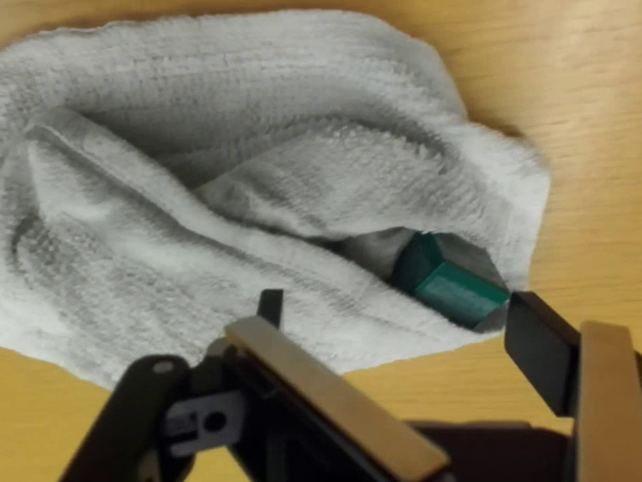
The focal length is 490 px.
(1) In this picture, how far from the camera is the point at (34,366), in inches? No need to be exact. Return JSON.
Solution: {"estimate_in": 12}
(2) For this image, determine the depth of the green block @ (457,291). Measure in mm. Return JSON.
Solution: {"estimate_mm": 207}
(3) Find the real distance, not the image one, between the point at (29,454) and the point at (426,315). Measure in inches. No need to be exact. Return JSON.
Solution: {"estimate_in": 13}
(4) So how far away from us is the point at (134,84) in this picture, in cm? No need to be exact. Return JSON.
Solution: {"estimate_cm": 20}
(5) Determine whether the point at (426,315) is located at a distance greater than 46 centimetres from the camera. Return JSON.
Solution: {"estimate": false}
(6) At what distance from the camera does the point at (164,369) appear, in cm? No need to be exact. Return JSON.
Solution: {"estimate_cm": 10}
